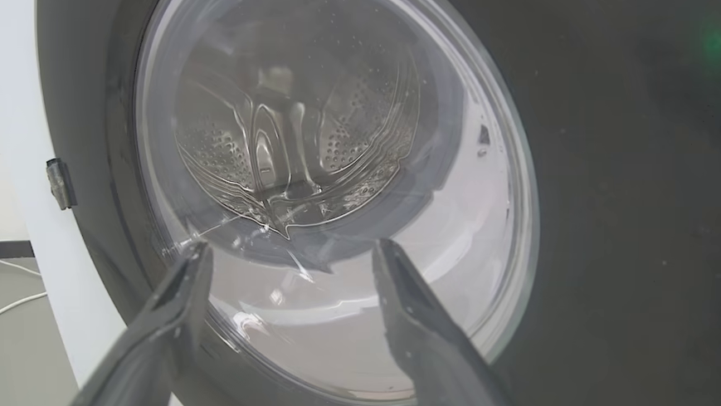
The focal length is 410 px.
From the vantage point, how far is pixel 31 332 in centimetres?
73.7

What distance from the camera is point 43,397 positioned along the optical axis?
2.001ft

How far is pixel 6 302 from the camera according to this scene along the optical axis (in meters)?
0.80

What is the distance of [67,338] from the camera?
0.45m

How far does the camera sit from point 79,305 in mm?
433

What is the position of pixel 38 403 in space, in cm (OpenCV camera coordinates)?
(-55.1, 34.4, 60.0)

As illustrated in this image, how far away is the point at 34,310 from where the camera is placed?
794 millimetres

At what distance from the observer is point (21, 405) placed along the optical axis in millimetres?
590

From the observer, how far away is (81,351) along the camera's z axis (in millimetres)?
461

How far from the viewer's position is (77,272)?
41.5 centimetres
